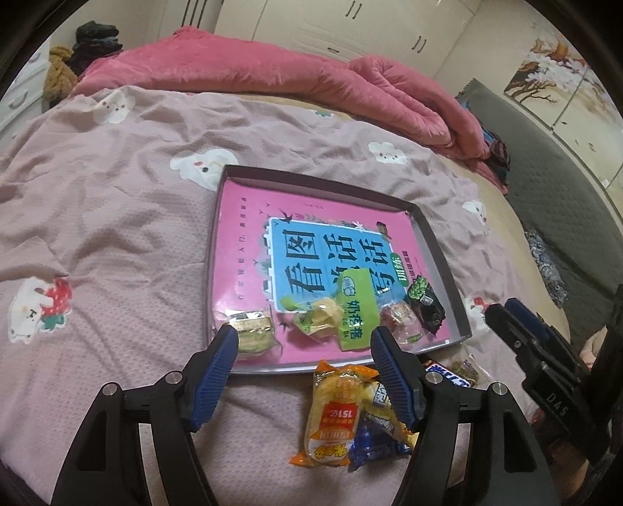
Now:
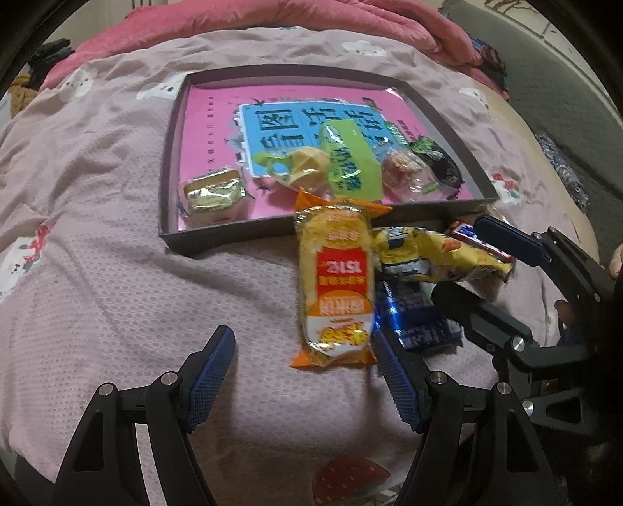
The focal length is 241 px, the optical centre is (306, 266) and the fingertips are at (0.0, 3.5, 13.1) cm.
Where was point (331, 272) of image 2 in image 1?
[332, 416]
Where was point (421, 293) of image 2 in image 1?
[386, 429]
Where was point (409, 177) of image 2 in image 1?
[400, 331]
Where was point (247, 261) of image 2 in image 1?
[270, 392]
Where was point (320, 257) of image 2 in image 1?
[326, 406]
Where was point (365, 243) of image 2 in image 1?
[358, 401]
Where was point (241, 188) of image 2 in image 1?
[272, 336]
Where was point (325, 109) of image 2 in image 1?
[343, 238]
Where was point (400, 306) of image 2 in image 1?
[371, 431]
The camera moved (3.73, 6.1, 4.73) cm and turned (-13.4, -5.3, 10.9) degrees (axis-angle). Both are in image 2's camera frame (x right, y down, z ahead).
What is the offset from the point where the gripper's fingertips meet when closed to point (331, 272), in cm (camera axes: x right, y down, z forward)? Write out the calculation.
Same point in image 1: (332, 416)
Lens distortion: too large to triangulate
Depth ≈ 11.7 cm
Right of the camera = (x - centre x) · depth / focal length = (331 - 306) · 11.7 / 241 = 1.2 cm
Down from the camera = (y - centre y) · depth / focal length = (272 - 266) · 11.7 / 241 = 0.3 cm
From the fingertips = (right, down, depth) - fingertips = (1.2, 0.3, 11.7) - (0.0, 3.5, 13.1) = (1.2, -3.2, -1.4) cm
If I closed now, would that point be between the fingertips? no
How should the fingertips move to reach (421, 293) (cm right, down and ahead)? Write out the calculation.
Same point in image 1: (386, 429)
Lens distortion: too large to triangulate
Depth ≈ 14.0 cm
Right of the camera ≈ 7.3 cm
Down from the camera ≈ 1.7 cm
From the fingertips = (right, down, depth) - fingertips = (7.3, 1.7, 14.0) - (0.0, 3.5, 13.1) = (7.3, -1.8, 0.9) cm
If I closed now, would that point be between the fingertips? no
